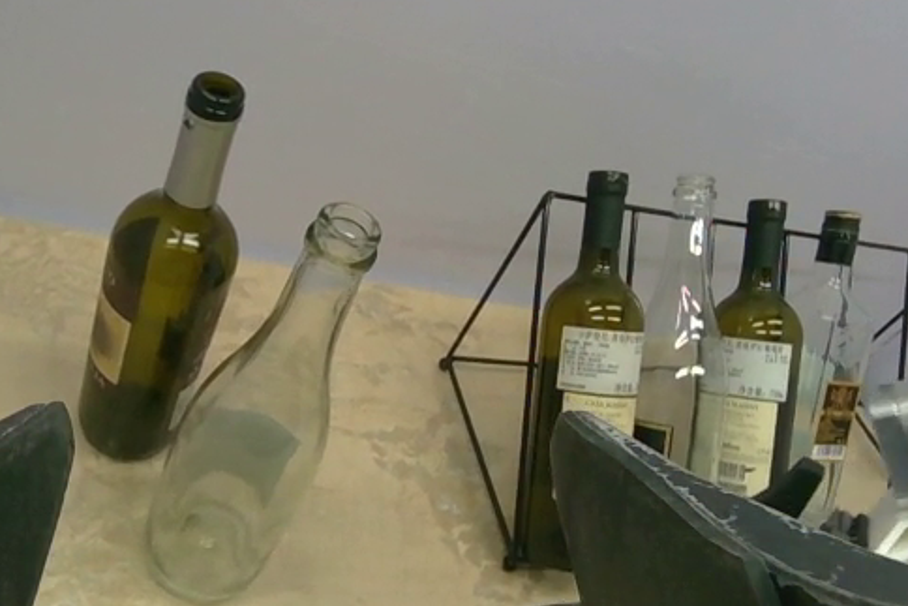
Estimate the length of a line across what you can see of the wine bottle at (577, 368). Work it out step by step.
Physical span ≈ 6.9 cm
Endpoints: (539, 363), (637, 377)
Span in the image = √((637 − 539)² + (377 − 363)²) = 99 px
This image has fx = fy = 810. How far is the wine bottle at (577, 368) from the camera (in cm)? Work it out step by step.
Depth = focal length × physical span / span in the image = 810 × 6.9 / 99 = 56.5 cm
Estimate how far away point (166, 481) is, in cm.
47.9
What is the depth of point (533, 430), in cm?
59.6
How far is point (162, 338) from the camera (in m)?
0.483
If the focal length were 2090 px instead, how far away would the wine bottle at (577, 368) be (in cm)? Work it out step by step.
Depth = focal length × physical span / span in the image = 2090 × 6.9 / 99 = 145.7 cm
